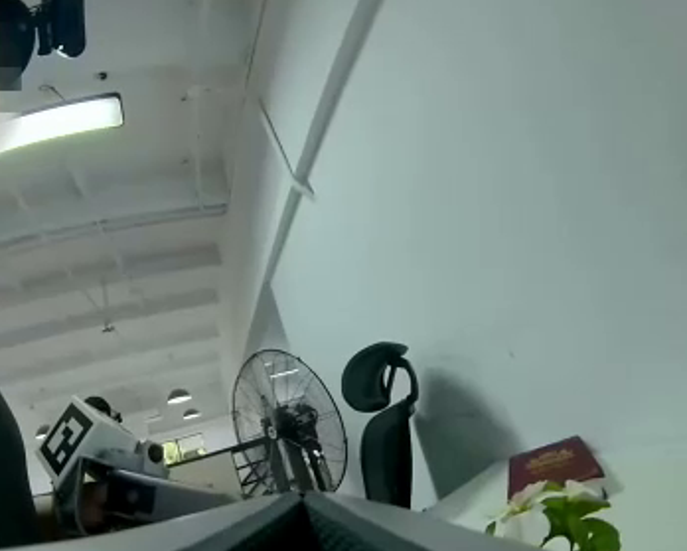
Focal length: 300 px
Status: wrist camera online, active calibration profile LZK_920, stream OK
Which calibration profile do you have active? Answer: LZK_920
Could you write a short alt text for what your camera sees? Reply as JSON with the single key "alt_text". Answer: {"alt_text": "Tilted upward view of a white-walled room with a caged fan, a black chair, a dark red book and white flowers"}
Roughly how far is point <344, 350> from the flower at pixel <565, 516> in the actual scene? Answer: 4.0 ft.
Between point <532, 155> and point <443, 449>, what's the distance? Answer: 2.8 ft.
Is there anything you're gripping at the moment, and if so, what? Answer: Nothing that I can see
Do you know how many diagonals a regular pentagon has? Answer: A regular pentagon has five diagonals.
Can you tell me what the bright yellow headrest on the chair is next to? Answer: The chair's headrest is black, not yellow, and it's next to a large round fan.
